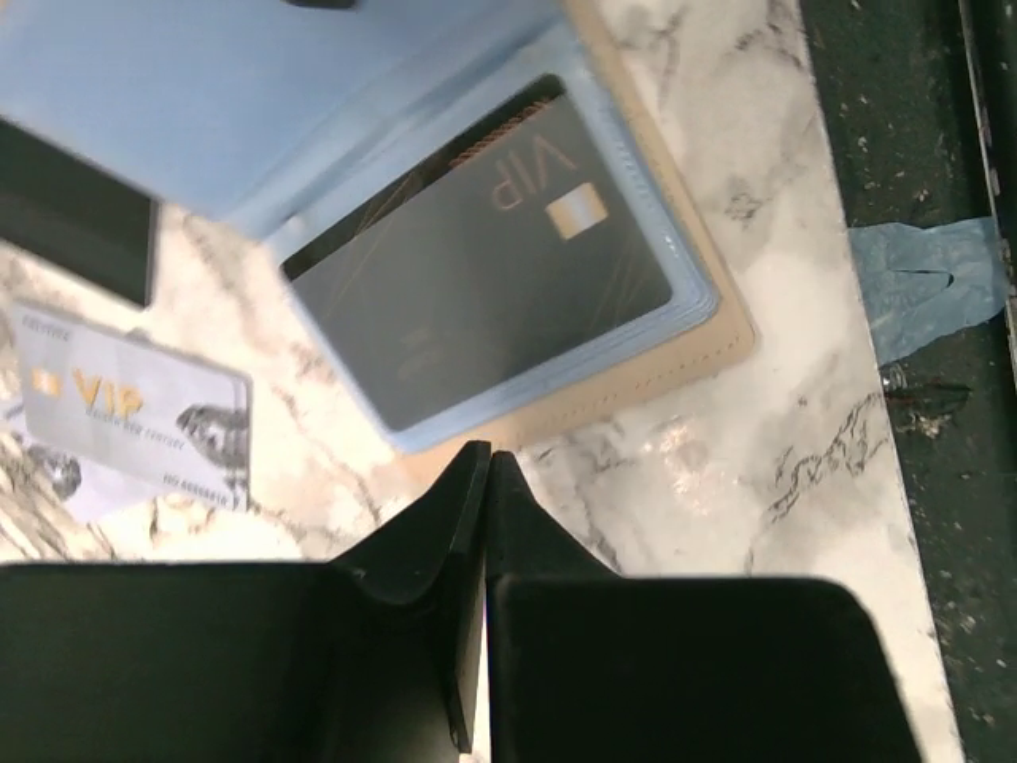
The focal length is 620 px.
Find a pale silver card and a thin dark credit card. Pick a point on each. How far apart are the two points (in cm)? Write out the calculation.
Pale silver card: pixel (156, 414), depth ≈ 20.6 cm
Thin dark credit card: pixel (502, 255), depth ≈ 14.2 cm
Gap across the image ≈ 12.3 cm
Depth gap = 20.6 − 14.2 = 6.4 cm
Total distance = √(gap across the image² + depth gap²) = √(12.3² + 6.4²) = 13.9 cm
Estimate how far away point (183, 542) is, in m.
0.23
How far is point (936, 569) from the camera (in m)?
0.18
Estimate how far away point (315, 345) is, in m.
0.18
